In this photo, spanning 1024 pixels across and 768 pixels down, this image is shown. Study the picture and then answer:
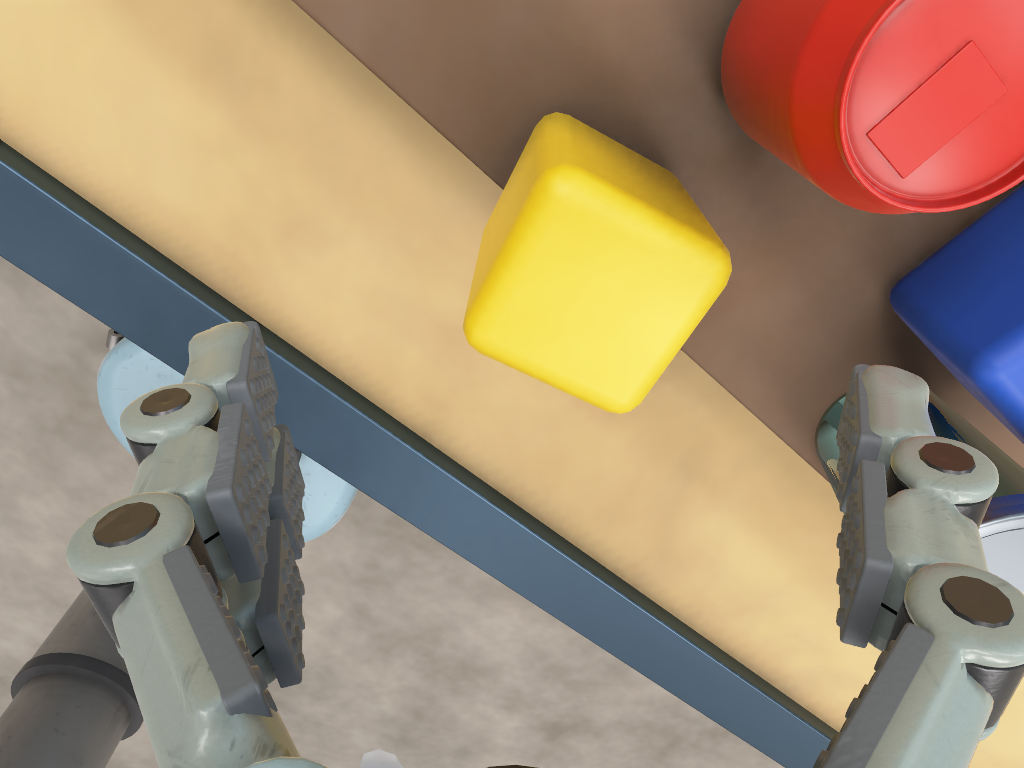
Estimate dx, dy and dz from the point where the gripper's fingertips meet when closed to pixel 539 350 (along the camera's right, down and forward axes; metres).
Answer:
(-0.002, -0.013, 0.033)

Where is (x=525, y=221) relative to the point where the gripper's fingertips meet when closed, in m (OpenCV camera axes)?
(-0.006, -0.044, 0.019)

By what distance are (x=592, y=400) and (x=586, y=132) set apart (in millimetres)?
86

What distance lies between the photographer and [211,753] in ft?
0.214

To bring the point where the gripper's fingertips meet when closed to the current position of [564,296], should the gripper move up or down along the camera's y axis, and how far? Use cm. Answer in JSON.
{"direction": "up", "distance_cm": 2.7}

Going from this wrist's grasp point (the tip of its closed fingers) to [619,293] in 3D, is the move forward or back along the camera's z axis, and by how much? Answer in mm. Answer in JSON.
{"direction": "forward", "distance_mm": 24}

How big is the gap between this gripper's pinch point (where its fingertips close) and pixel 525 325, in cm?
3.6

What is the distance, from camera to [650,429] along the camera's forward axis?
16.19 inches

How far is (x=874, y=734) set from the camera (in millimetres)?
73

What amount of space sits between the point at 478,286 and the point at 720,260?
0.203ft

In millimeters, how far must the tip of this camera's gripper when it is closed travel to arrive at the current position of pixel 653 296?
44

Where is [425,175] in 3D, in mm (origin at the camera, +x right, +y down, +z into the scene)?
(-43, -104, 338)

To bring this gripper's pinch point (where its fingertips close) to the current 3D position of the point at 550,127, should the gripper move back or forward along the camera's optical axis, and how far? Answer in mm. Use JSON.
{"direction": "forward", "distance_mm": 58}

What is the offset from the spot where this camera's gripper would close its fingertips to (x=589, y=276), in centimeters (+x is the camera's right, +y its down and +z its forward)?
(1.0, -3.1, 2.2)

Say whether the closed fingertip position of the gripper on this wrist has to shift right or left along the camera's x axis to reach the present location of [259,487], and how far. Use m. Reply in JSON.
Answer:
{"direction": "left", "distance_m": 0.051}

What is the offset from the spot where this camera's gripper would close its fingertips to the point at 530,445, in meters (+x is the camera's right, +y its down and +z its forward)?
(0.002, 0.034, 0.275)

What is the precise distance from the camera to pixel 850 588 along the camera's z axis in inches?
3.88

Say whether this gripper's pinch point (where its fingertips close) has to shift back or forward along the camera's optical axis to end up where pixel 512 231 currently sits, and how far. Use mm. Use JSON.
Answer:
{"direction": "forward", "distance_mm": 22}

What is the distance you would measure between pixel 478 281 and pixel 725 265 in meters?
0.065

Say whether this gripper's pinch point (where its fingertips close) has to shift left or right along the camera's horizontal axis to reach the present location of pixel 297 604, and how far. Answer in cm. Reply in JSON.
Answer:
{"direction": "left", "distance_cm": 4.8}
